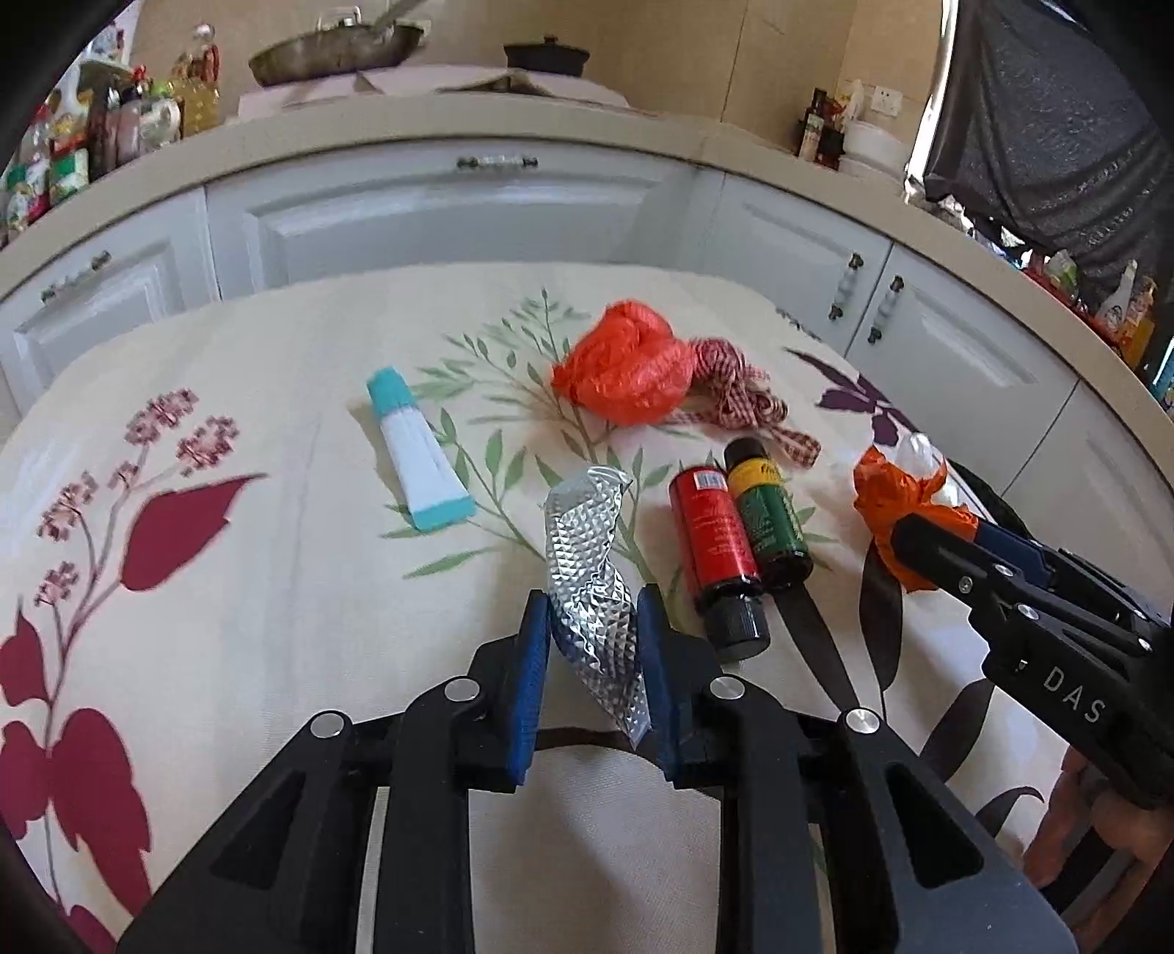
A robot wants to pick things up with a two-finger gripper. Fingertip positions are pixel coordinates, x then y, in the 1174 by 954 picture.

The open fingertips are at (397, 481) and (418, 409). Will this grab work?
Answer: No

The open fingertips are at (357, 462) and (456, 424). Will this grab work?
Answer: Yes

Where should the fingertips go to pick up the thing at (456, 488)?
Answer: [[362, 458], [453, 426]]

